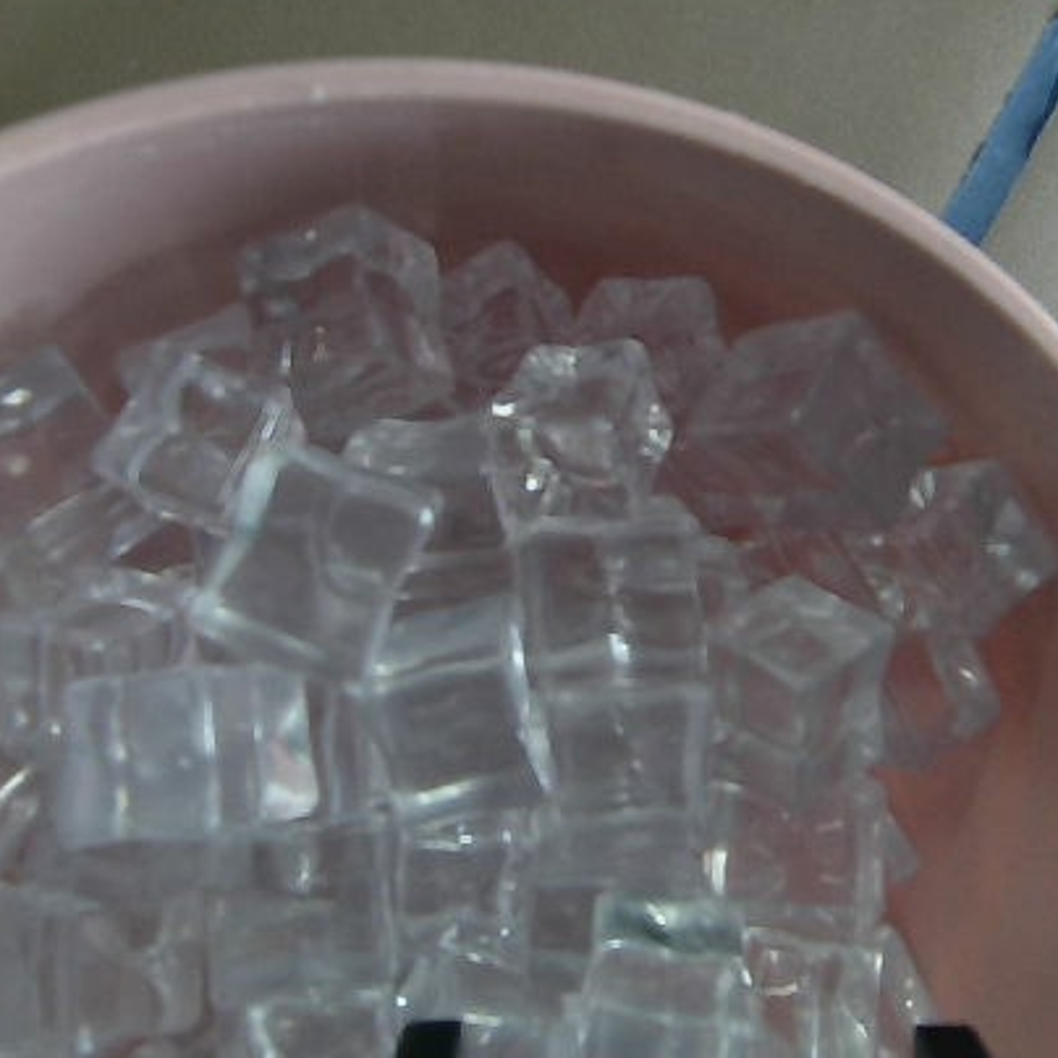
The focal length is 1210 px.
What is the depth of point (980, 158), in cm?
23.2
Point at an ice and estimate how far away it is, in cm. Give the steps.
Location: (176, 755)
Opposite edges: (60, 762), (311, 746)
Span in the image = sqrt((311 - 60)^2 + (762 - 746)^2) = 252 px
Real span ≈ 3.0 cm
Distance from the camera = focal length * real span / span in the image = 1210 * 3.0 / 252 = 14.4 cm
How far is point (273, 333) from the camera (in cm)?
16.3
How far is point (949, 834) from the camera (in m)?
0.198
